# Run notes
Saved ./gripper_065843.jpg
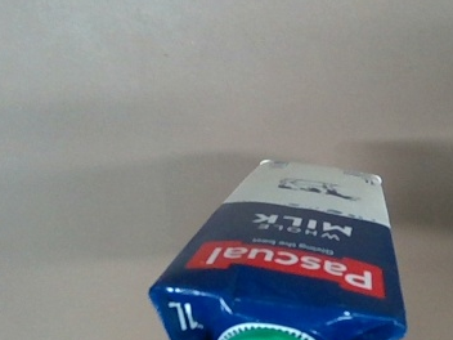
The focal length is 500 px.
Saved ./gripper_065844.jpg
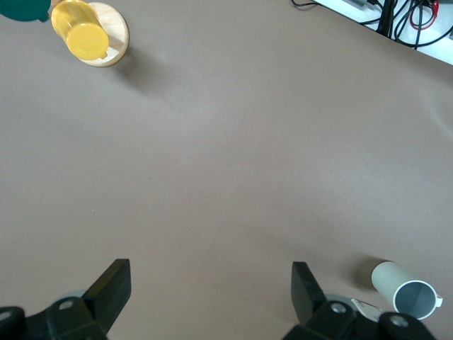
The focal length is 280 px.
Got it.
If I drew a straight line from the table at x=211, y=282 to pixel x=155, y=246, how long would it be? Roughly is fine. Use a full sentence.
The vector from the table at x=211, y=282 to pixel x=155, y=246 has a length of 16 cm.
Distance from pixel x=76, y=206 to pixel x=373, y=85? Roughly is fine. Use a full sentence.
The direct distance between pixel x=373, y=85 and pixel x=76, y=206 works out to 72 cm.
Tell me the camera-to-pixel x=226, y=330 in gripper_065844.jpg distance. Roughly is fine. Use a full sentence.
The estimated depth of pixel x=226, y=330 in gripper_065844.jpg from the camera is 65 cm.
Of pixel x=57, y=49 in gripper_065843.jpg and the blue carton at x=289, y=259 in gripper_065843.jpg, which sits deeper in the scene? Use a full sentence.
Depth comparison of pixel x=57, y=49 in gripper_065843.jpg and the blue carton at x=289, y=259 in gripper_065843.jpg: the farther is pixel x=57, y=49 in gripper_065843.jpg.
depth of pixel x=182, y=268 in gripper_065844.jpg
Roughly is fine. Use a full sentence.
Pixel x=182, y=268 in gripper_065844.jpg sits 64 cm from the camera.
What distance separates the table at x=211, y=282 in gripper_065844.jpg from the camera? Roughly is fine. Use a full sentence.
Along the camera's viewing axis, the table at x=211, y=282 in gripper_065844.jpg is 64 cm out.
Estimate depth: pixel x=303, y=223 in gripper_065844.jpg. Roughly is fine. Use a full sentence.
The distance from the camera to pixel x=303, y=223 in gripper_065844.jpg is 62 cm.
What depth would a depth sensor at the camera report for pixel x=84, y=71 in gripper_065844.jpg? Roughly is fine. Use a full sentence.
Along the camera's viewing axis, pixel x=84, y=71 in gripper_065844.jpg is 60 cm out.
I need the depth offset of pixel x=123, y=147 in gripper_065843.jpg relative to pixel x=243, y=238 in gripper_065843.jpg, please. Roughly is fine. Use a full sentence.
The camera's distance to pixel x=123, y=147 in gripper_065843.jpg is greater than its distance to pixel x=243, y=238 in gripper_065843.jpg by 33 cm.
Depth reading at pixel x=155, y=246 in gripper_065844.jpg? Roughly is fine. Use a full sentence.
From where the picture was taken, pixel x=155, y=246 in gripper_065844.jpg is about 64 cm away.
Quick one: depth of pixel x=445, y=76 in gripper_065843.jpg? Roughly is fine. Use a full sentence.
From where the picture was taken, pixel x=445, y=76 in gripper_065843.jpg is about 39 cm away.
